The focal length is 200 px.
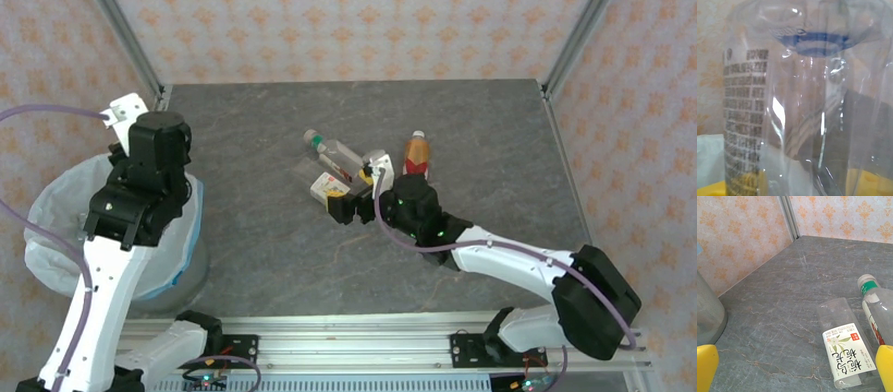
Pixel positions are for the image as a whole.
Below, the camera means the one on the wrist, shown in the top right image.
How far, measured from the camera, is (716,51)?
1.055 ft

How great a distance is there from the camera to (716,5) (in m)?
0.294

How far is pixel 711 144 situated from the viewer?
0.770ft

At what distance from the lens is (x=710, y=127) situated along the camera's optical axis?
37.0 cm

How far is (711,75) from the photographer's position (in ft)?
1.085

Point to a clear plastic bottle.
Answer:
(815, 111)

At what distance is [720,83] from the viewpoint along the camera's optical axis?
352 millimetres

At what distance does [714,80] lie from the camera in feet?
1.114

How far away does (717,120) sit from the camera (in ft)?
1.238

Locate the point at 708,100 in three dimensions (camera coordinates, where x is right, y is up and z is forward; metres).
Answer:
(-0.148, -0.005, 0.343)
